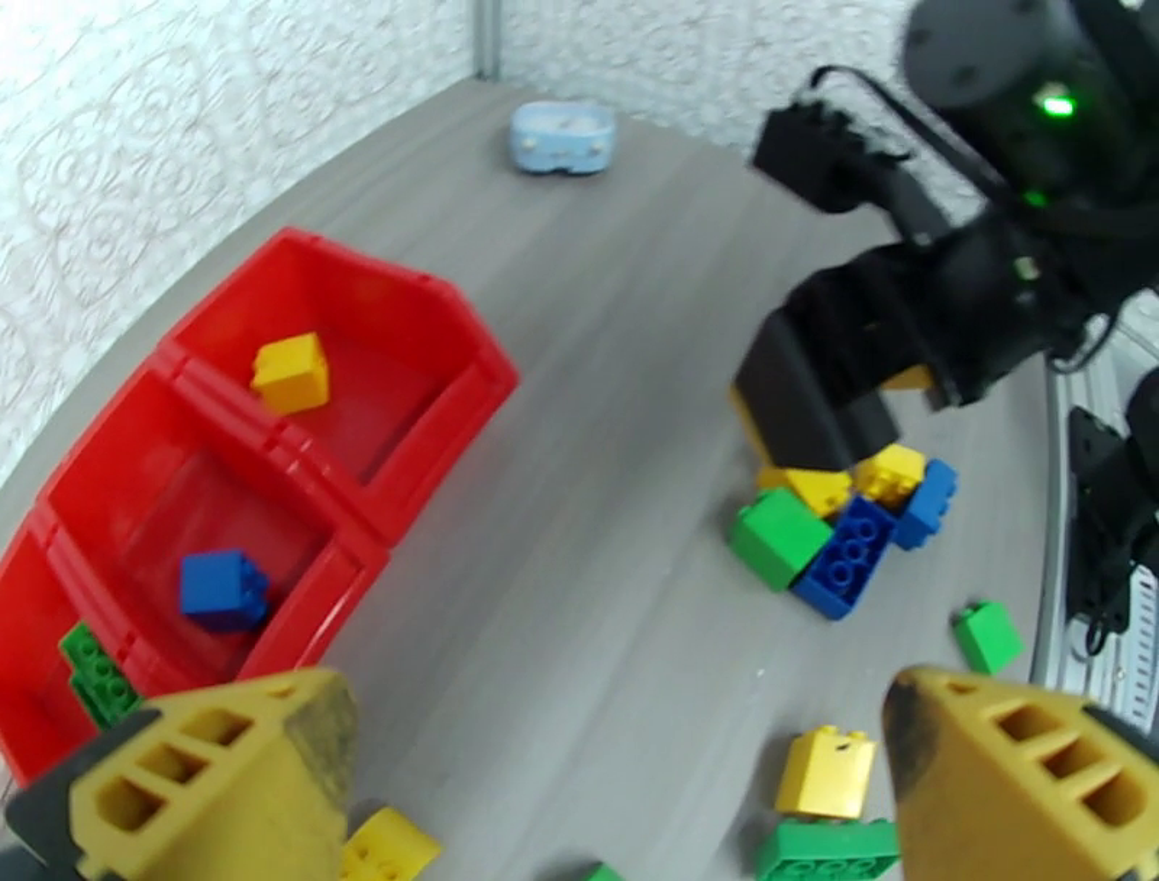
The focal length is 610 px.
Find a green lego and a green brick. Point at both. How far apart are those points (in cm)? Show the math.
Green lego: at (987, 638), depth ≈ 27.1 cm
Green brick: at (778, 536), depth ≈ 28.8 cm
Offset across the image ≈ 14.4 cm
Depth offset = 28.8 - 27.1 = 1.7 cm
Total distance = √(offset across the image² + depth offset²) = √(14.4² + 1.7²) = 14.5 cm
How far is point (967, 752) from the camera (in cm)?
6.5
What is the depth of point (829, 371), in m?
0.196
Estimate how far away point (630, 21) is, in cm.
57.7
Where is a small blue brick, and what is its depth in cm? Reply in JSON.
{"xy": [223, 586], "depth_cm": 24.0}
